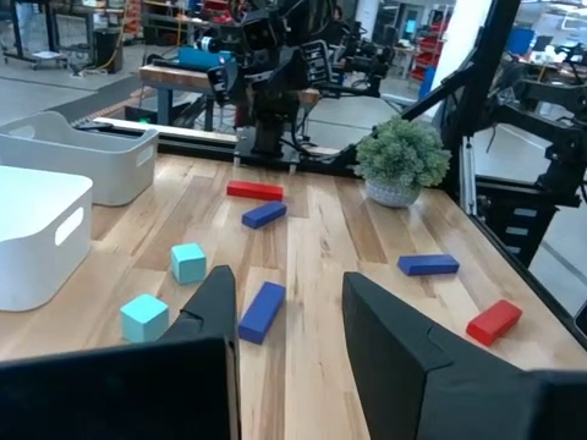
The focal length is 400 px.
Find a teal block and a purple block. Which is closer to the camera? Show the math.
Teal block: pixel (144, 312), depth ≈ 33.3 cm
Purple block: pixel (259, 315), depth ≈ 37.6 cm
Compare the depths: 33.3 < 37.6
Answer: teal block
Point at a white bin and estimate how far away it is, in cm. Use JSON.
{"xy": [39, 144], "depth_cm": 51.0}
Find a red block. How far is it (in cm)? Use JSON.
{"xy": [493, 323], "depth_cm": 41.2}
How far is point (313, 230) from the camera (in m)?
0.57
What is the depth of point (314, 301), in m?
0.43
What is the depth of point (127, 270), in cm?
42.9
